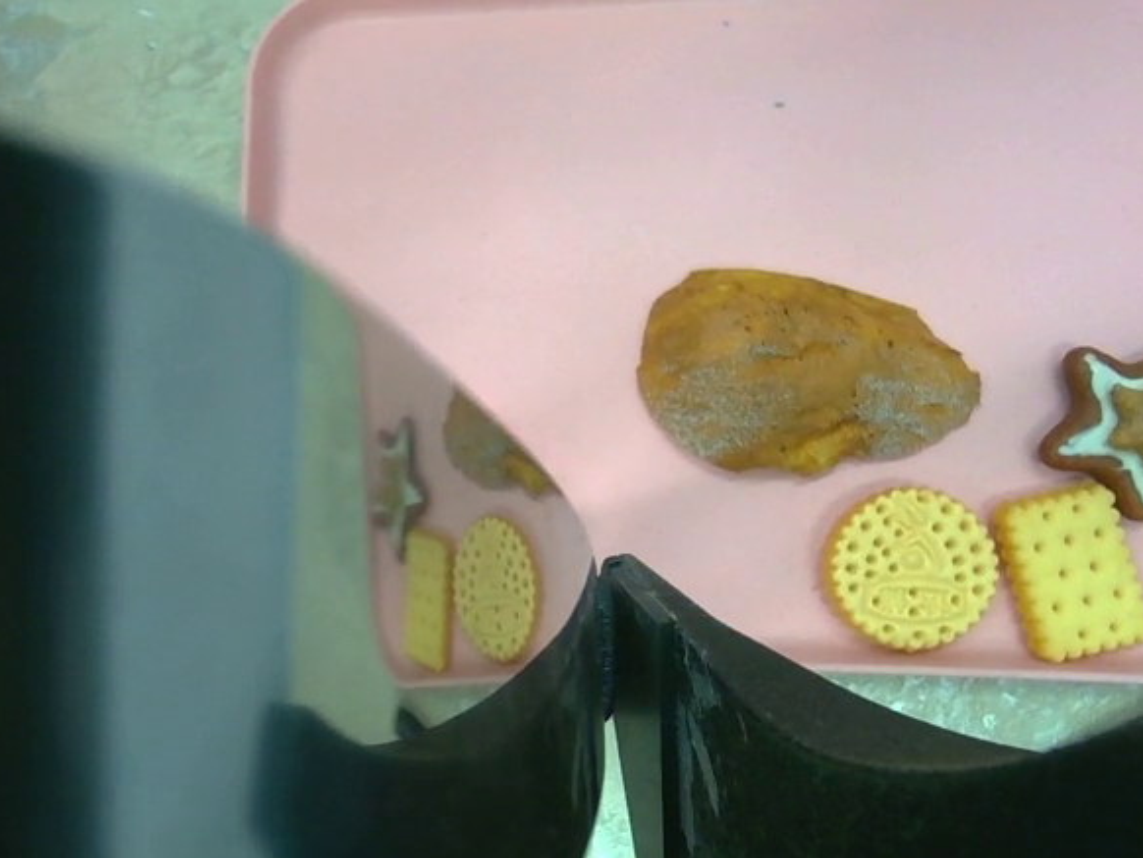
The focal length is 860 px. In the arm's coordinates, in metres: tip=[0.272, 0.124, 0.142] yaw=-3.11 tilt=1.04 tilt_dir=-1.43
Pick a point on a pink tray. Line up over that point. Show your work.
Pink tray: at (986, 158)
Where the gripper would land: (529, 582)
Error right in the picture ≈ 0.144 m
Error up in the picture ≈ 0.130 m
Picture right, in the arm's axes = (cos(yaw), sin(yaw)) = (cos(-3.11), sin(-3.11)) = (-1.000, -0.032)
Picture up, in the arm's axes = (-sin(yaw), cos(yaw)) = (0.032, -1.000)
Move = error right · picture right + error up · picture up = 0.144 · (-1.000, -0.032) + 0.130 · (0.032, -1.000) = (-0.140, -0.135) m
Target = tip + move = (0.272, 0.124) + (-0.140, -0.135) = (0.132, -0.011) m
Length of the move = √((-0.140)² + (-0.135)²) = 0.194 m
Already lined up (within 0.02 m)? 0.194 ≥ 0.02, so no
